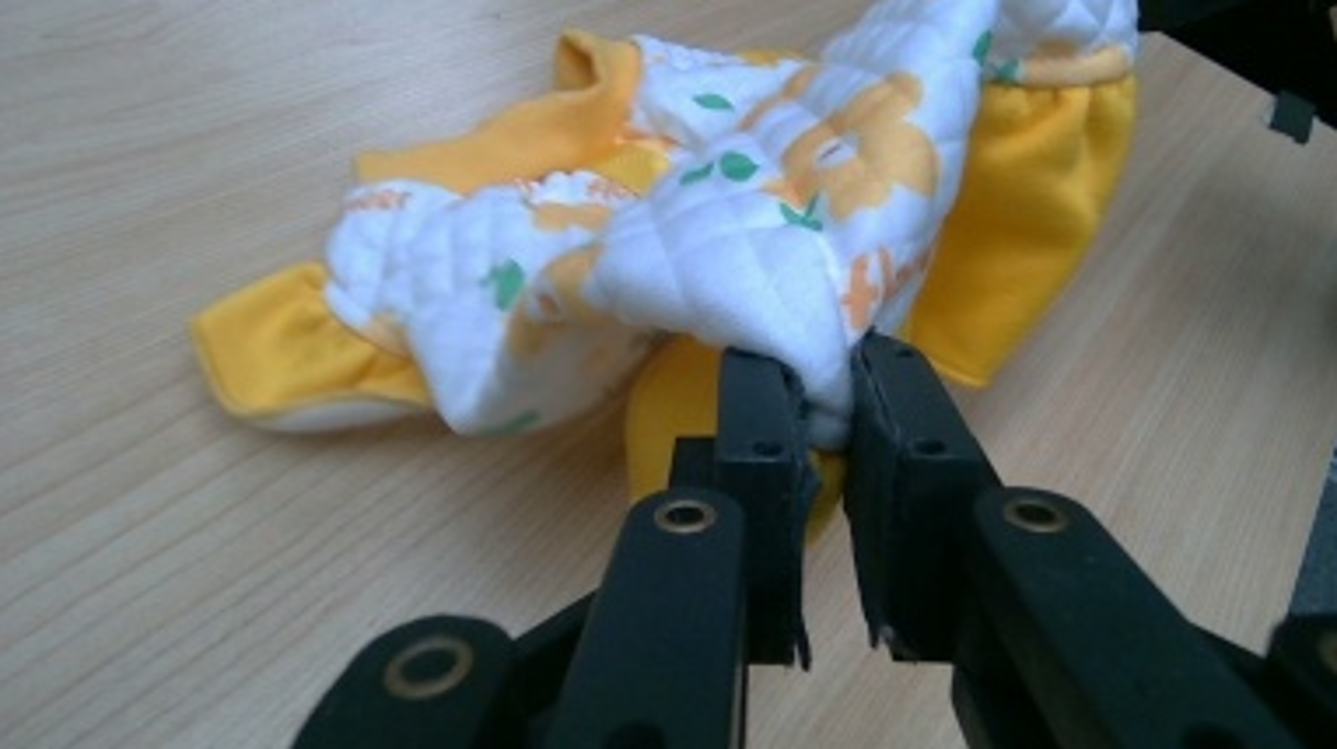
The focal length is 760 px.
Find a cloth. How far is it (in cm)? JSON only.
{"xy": [498, 253], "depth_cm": 18.7}
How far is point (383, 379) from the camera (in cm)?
19.1
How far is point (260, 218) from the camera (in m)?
0.22
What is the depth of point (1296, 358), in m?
0.28
